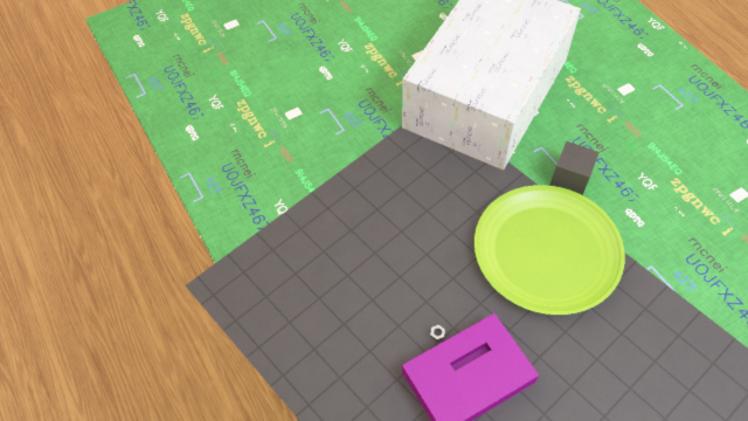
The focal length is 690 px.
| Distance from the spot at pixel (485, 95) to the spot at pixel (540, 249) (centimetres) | 21 |
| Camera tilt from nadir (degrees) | 32 |
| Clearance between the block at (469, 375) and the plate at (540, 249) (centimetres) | 3 |
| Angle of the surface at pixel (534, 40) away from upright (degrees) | 90 |
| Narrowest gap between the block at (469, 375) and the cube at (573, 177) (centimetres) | 22 |
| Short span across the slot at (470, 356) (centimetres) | 1 |
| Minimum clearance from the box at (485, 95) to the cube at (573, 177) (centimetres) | 6 |
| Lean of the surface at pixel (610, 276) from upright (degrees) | 61 |
